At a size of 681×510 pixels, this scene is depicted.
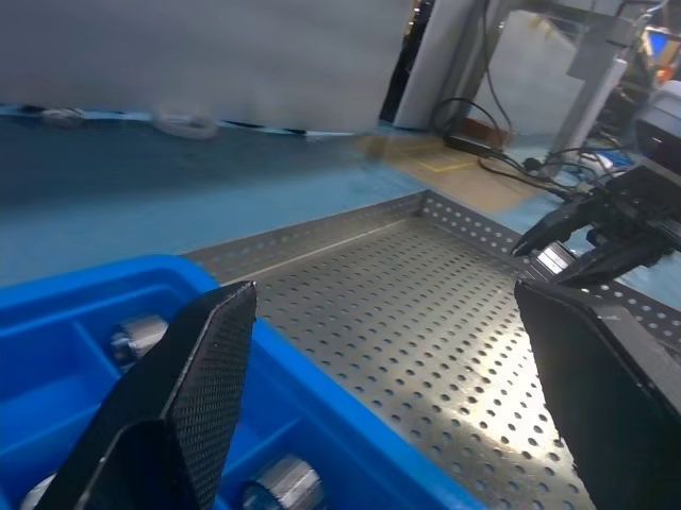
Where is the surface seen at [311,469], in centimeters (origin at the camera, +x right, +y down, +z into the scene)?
(-1.2, 9.0, 17.6)

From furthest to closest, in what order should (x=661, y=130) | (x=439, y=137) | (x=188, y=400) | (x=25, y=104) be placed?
(x=439, y=137) > (x=25, y=104) > (x=661, y=130) > (x=188, y=400)

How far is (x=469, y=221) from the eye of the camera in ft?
1.828

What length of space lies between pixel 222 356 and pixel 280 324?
231 mm

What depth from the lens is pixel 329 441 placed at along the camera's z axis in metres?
0.186

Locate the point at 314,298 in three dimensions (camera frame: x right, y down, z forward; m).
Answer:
(-0.022, 0.034, 0.349)

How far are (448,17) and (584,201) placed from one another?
0.872 metres

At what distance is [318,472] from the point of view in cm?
19.0

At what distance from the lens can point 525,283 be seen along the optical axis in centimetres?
10.2

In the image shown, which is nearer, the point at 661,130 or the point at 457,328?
the point at 661,130

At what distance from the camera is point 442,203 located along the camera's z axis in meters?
0.574

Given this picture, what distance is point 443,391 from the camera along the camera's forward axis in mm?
291

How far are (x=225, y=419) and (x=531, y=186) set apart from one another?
3.223 ft

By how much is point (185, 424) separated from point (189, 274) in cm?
18.8

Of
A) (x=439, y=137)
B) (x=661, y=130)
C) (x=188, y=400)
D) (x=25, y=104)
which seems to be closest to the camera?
(x=188, y=400)

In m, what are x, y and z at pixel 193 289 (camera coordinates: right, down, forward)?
(-0.082, 0.018, 0.232)

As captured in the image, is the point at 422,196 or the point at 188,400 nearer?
the point at 188,400

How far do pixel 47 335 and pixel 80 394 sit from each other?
3.5cm

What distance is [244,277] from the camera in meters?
0.344

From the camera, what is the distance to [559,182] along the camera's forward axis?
1.014 meters

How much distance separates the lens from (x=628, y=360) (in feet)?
0.216

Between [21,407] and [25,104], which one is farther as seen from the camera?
[25,104]

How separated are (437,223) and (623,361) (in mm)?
525
